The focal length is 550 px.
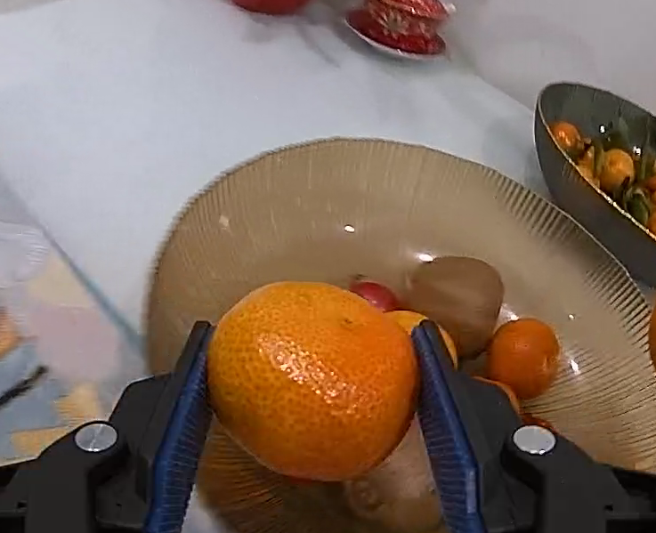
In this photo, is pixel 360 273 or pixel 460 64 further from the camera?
pixel 460 64

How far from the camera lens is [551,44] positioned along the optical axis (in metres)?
0.551

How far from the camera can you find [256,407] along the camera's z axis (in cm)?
9.7

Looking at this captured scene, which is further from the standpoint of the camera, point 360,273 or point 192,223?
point 360,273

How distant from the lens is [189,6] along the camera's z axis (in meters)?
0.555

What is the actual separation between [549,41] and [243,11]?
354mm

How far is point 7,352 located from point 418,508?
194 millimetres

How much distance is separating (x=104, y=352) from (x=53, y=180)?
0.143 m

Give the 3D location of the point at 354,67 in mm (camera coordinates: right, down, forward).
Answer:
(29, -207, 548)

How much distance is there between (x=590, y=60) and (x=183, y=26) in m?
0.445

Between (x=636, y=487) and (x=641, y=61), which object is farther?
(x=641, y=61)

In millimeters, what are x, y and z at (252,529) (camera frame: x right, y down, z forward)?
(-25, 91, 173)

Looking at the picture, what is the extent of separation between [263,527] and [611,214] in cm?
30.8

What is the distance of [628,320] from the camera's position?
28.8 centimetres

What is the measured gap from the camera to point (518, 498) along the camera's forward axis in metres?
0.072

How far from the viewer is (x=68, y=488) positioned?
0.067 m

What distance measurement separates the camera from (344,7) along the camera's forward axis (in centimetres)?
65.7

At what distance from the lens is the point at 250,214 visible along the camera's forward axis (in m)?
0.275

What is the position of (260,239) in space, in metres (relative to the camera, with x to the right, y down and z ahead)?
(-0.035, -0.014, 0.284)

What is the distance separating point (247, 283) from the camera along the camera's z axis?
27.8 cm

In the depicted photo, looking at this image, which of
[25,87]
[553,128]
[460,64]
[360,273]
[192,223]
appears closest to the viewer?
[192,223]

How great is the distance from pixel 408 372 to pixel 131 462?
5.6 centimetres

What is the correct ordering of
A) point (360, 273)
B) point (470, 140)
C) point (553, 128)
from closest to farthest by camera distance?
point (360, 273) < point (553, 128) < point (470, 140)
